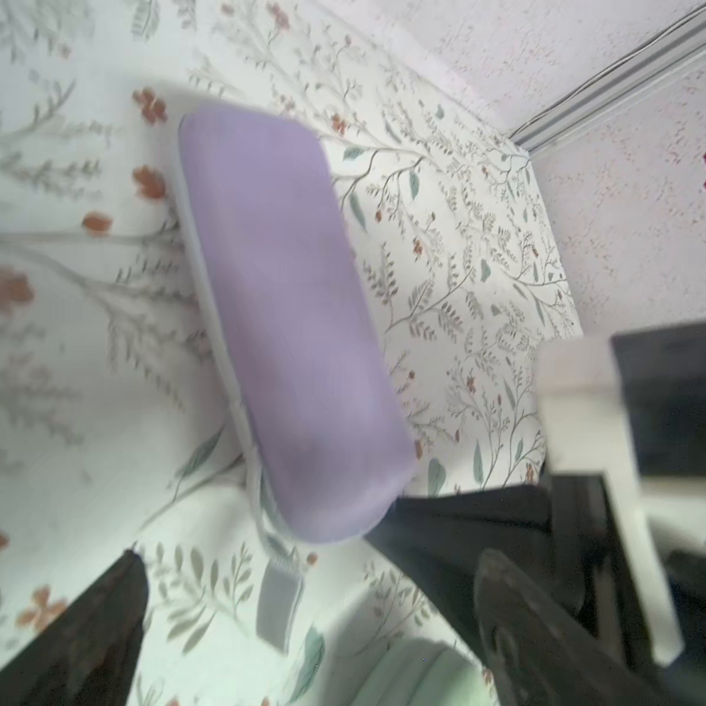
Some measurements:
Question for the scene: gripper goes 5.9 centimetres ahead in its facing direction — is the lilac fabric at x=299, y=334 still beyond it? Yes
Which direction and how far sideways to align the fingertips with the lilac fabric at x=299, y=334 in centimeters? 0.9 centimetres to the left
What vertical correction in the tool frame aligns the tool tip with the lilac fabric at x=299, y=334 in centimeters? 2.2 centimetres up
